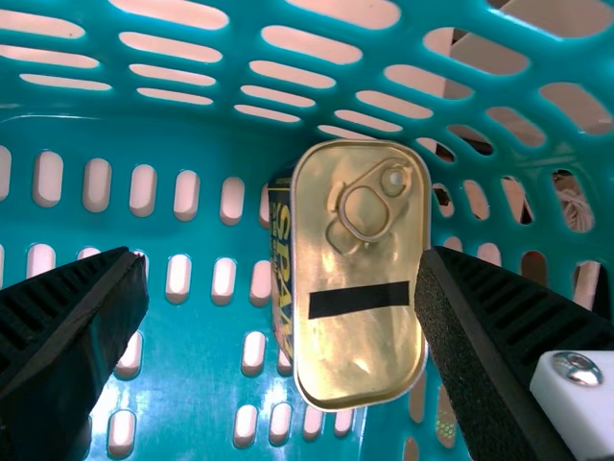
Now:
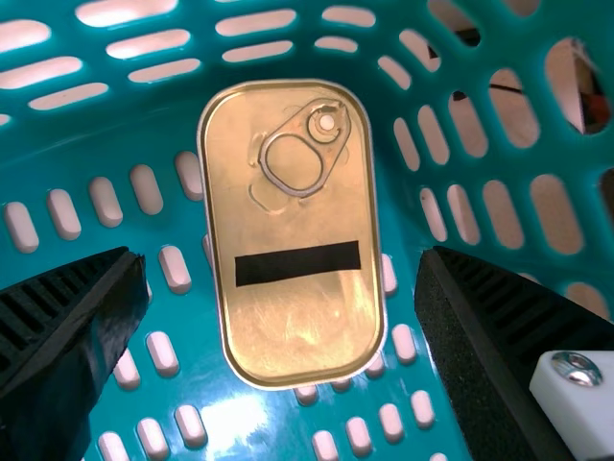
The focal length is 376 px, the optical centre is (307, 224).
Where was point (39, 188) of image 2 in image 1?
[34, 145]
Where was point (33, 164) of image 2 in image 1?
[39, 120]
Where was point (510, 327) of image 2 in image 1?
on the gripper
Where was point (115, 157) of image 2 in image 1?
[126, 147]
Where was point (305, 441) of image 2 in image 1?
out of view
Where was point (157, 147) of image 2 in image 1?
[171, 154]
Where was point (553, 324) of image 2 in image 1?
on the gripper
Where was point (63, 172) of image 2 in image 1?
[67, 140]
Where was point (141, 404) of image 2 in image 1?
hidden
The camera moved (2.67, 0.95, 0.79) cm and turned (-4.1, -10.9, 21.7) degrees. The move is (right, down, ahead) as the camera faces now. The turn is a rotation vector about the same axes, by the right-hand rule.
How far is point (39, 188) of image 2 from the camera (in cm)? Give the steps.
Same point in image 1: (34, 145)
Lens distortion: small
Without the rotation = (34, 145) rotated by (4.1, 10.9, -21.7) degrees = (115, 211)
Parallax in x = 115 - 39 = 76 px
Pixels from centre = 115 - 307 = -192 px
Depth = (focal length × move right - pixels from centre × move ahead) / parallax = (376 × 2.67 - (-192) × 0.79) / 76 = (1003.92 - (-151.68)) / 76 = 1155.6 / 76 = 15.2 cm
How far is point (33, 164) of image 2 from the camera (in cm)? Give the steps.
Same point in image 1: (39, 120)
Lens distortion: small
Without the rotation = (39, 120) rotated by (4.1, 10.9, -21.7) degrees = (110, 189)
Parallax in x = 110 - 33 = 77 px
Pixels from centre = 110 - 307 = -197 px
Depth = (focal length × move right - pixels from centre × move ahead) / parallax = (376 × 2.67 - (-197) × 0.79) / 77 = (1003.92 - (-155.63)) / 77 = 1159.55 / 77 = 15.1 cm
